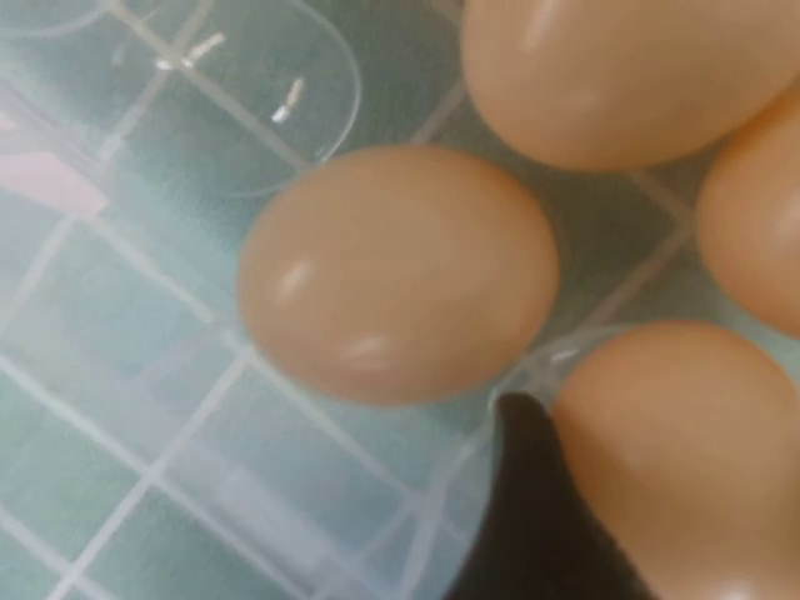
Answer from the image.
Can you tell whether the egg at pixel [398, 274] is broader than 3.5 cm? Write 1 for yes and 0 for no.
1
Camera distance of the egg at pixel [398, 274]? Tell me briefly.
The egg at pixel [398, 274] appears at a camera distance of 10.7 cm.
